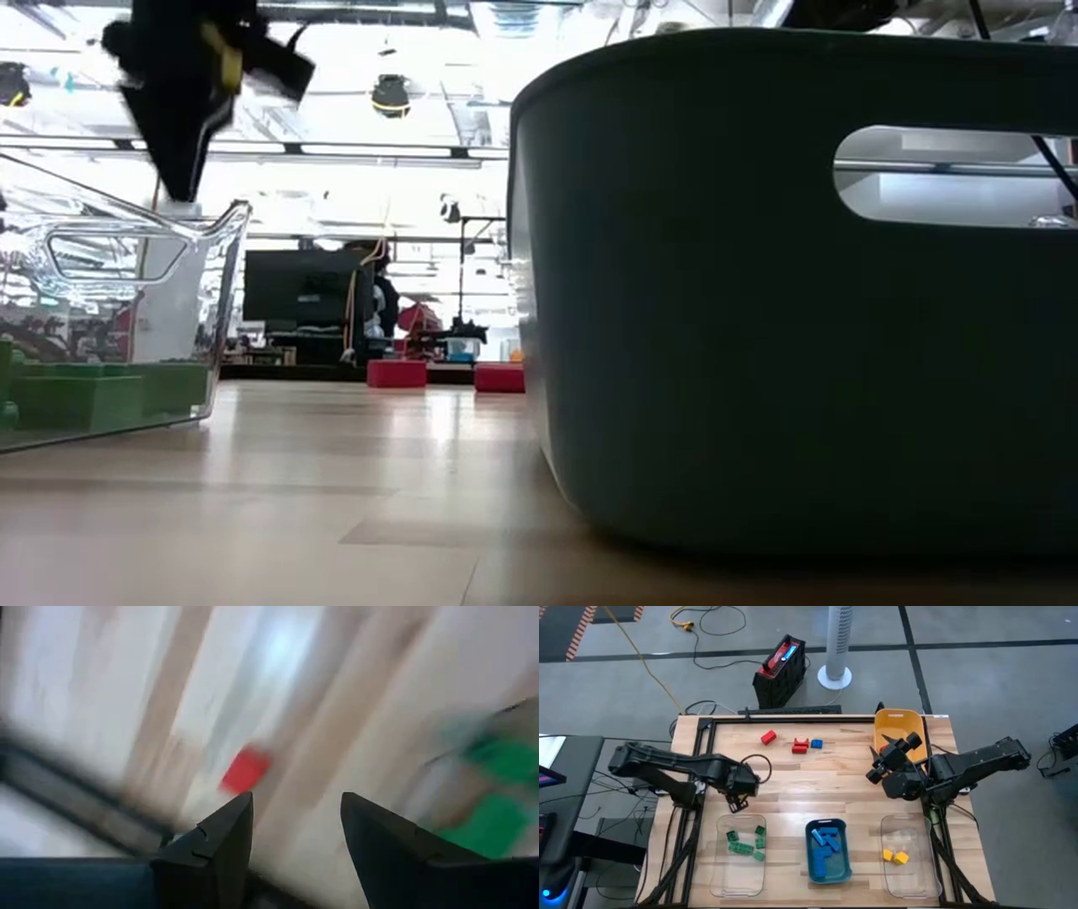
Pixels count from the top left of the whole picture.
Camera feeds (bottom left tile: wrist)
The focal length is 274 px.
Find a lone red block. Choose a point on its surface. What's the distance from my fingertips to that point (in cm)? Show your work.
Where the fingertips would meet: pixel (297, 807), depth ≈ 11.0 cm
Lone red block: pixel (246, 769), depth ≈ 27.6 cm
Forward = object depth − fingertip depth = 27.6 − 11.0 = 16.6 cm
Right of the fingertips ≈ -3.6 cm
Down from the fingertips ≈ -1.0 cm
Straight-line distance = √(forward² + right² + down²) = √(16.6² + (-3.6)² + (-1.0)²) = 17.0 cm
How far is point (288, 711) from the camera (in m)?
0.263
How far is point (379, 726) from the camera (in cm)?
25.1
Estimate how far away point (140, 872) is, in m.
0.035
